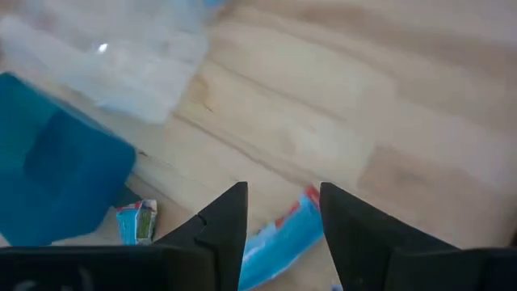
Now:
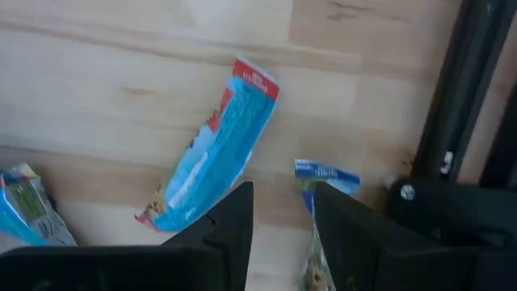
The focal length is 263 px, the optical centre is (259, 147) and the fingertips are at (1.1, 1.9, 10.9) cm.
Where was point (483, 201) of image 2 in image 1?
out of view
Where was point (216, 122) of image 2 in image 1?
[281, 223]
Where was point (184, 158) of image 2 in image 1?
[249, 240]
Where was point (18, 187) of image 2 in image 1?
[144, 213]
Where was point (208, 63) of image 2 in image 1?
[291, 181]
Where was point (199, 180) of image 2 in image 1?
[251, 260]
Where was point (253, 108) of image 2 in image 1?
[310, 224]
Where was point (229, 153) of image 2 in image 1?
[281, 250]
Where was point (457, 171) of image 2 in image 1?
out of view
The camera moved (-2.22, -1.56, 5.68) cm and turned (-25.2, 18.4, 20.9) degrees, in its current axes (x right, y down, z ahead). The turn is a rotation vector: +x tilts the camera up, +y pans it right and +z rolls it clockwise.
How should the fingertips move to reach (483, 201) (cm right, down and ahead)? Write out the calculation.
Match in image 1: out of view, so can't triangulate
Estimated depth: about 18.0 cm
Right of the camera: about 15.5 cm
Down from the camera: about 3.8 cm
Offset = (right, down, depth) - fingertips = (15.5, 3.8, 18.0) - (1.1, 1.9, 10.9) = (14.4, 1.9, 7.1) cm
Between the fingers? no
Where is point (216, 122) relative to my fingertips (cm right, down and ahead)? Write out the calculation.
Match in image 1: (281, 223)
Lens distortion: small, but there's too little parallax to triangulate reliably
Estimated depth: about 16.8 cm
Right of the camera = (x - centre x) * depth / focal length = (216 - 259) * 16.8 / 263 = -2.7 cm
Down from the camera = (y - centre y) * depth / focal length = (122 - 147) * 16.8 / 263 = -1.6 cm
Offset = (right, down, depth) - fingertips = (-2.7, -1.6, 16.8) - (1.1, 1.9, 10.9) = (-3.8, -3.5, 5.9) cm
Between the fingers? no
